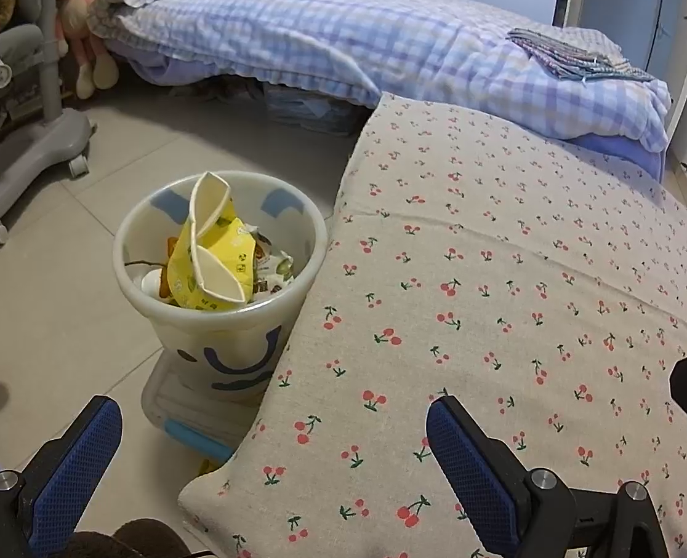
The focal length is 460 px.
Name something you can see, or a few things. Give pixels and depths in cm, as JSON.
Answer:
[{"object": "tiled floor", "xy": [55, 302], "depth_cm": 58.8}, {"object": "white trash bin", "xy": [227, 336], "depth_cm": 28.4}]

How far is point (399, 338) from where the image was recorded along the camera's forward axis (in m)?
0.25

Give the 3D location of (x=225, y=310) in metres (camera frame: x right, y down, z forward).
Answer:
(-0.085, 0.023, 0.269)

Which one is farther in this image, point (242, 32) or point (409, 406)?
point (242, 32)

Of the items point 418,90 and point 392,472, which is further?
point 418,90

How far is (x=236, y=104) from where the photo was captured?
1180 mm

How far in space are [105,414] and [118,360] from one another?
56.3 centimetres

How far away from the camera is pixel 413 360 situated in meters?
0.23

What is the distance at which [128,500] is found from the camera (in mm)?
398

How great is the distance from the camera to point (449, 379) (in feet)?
0.74

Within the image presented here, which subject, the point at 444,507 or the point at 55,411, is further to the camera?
the point at 55,411

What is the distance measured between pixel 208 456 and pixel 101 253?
546 mm

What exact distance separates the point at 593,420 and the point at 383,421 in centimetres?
15.7

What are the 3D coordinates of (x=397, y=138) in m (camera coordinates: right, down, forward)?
(0.071, -0.171, 0.446)

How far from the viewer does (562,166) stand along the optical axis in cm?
45.0

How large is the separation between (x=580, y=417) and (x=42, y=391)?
717mm

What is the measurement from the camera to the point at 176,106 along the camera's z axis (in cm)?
116.6

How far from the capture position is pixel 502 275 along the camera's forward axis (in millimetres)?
293
